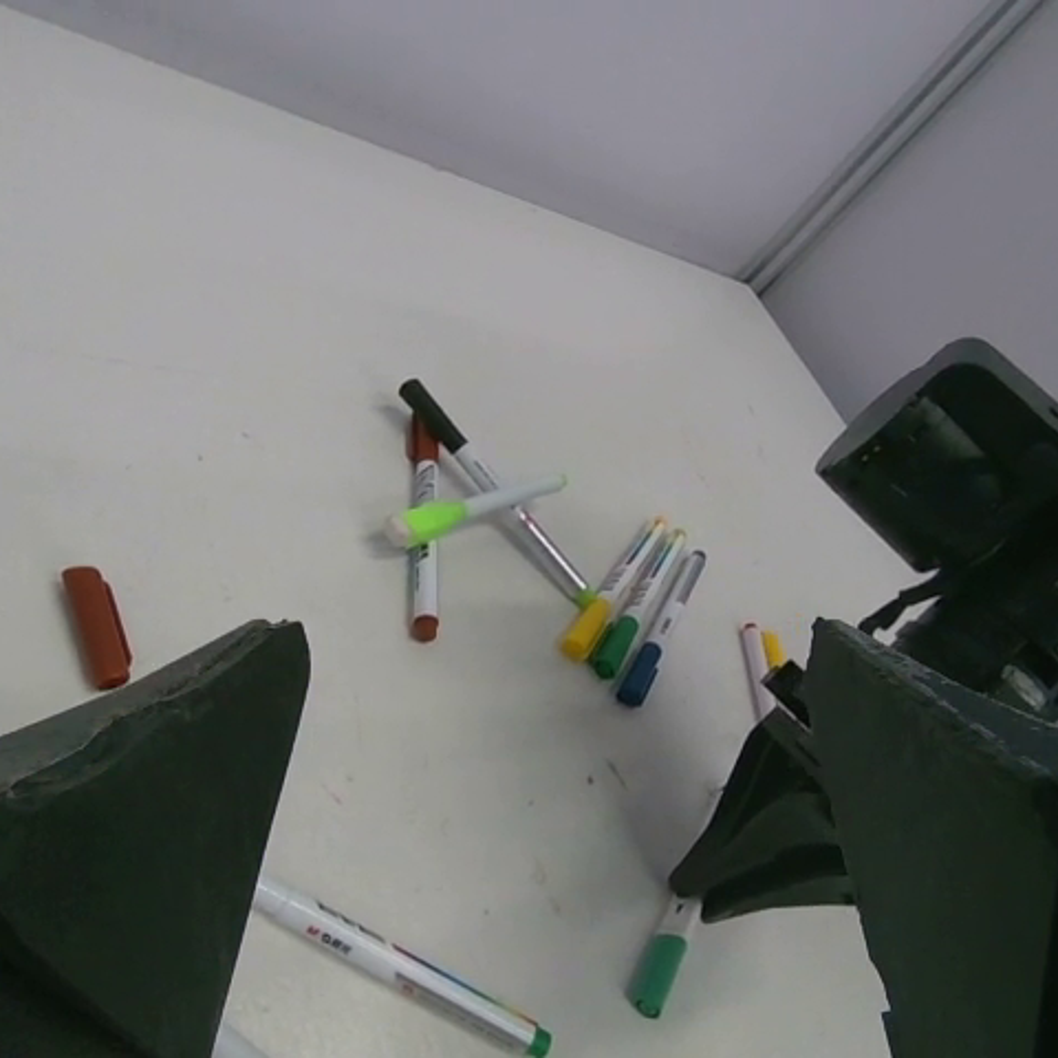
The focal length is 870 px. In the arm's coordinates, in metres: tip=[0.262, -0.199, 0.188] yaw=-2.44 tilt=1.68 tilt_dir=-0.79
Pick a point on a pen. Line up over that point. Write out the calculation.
Pen: pixel (556, 563)
Going straight down, the gripper lands at: (211, 957)
Error right in the image ≈ 0.106 m
Error up in the image ≈ 0.210 m
Image right, in the arm's axes = (cos(yaw), sin(yaw)) = (cos(-2.44), sin(-2.44)) = (-0.764, -0.645)
Image up, in the arm's axes = (-sin(yaw), cos(yaw)) = (0.645, -0.764)
Move = error right × image right + error up × image up = 0.106 × (-0.764, -0.645) + 0.210 × (0.645, -0.764) = (0.054, -0.229) m
Goal = tip + move = (0.262, -0.199) + (0.054, -0.229) = (0.316, -0.428) m
Distance to move = √(0.054² + (-0.229)²) = 0.235 m
Lined up before the move (within 0.02 m)? 0.235 ≥ 0.02, so no
